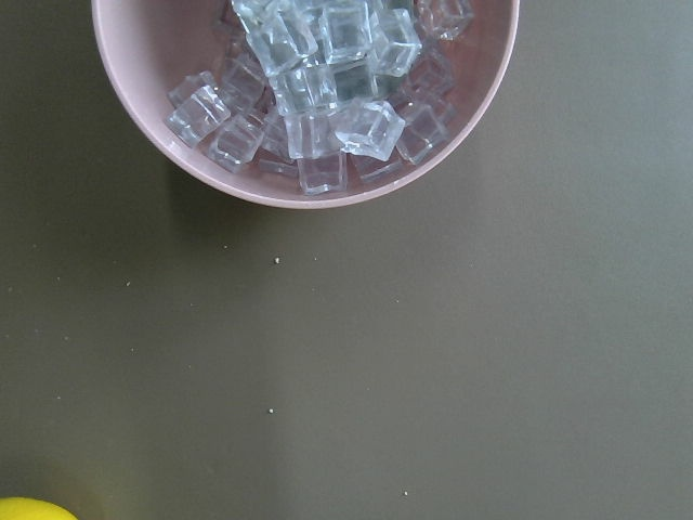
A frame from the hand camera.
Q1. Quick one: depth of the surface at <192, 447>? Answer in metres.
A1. 0.333 m

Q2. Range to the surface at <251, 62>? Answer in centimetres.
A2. 27.4 cm

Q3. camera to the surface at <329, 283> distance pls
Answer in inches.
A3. 13.1 in

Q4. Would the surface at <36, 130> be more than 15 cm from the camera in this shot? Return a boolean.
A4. true

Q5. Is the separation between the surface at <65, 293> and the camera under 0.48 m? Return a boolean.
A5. true

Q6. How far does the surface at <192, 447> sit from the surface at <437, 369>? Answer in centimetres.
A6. 17.2 cm

